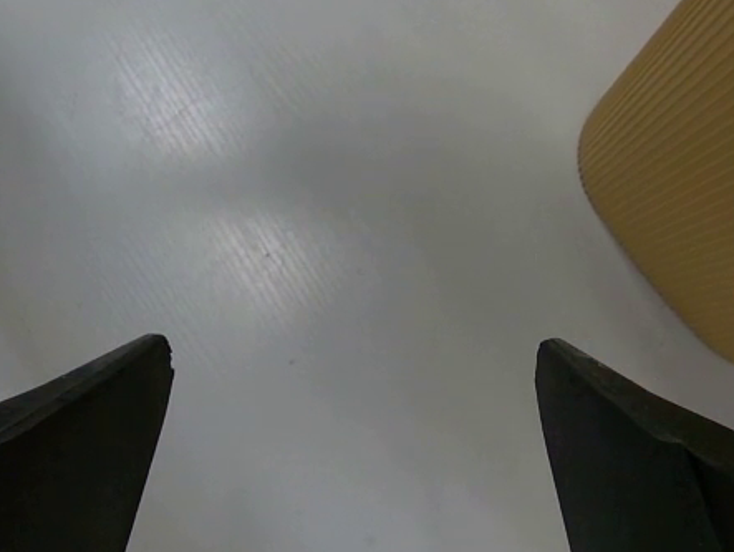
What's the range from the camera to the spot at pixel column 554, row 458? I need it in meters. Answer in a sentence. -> The camera is separated from the spot at pixel column 554, row 458 by 0.137 meters.
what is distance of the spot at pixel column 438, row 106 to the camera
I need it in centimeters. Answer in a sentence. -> The spot at pixel column 438, row 106 sits 38.7 centimeters from the camera.
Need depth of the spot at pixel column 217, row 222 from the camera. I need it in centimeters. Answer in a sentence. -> The distance between the lens and the spot at pixel column 217, row 222 is 36.0 centimeters.
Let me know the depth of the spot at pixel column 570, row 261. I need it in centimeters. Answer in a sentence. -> The z-distance from the camera to the spot at pixel column 570, row 261 is 37.7 centimeters.
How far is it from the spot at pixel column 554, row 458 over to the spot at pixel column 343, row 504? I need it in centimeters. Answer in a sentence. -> The real-world distance between the spot at pixel column 554, row 458 and the spot at pixel column 343, row 504 is approximately 22.2 centimeters.
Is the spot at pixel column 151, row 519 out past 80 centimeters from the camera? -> No
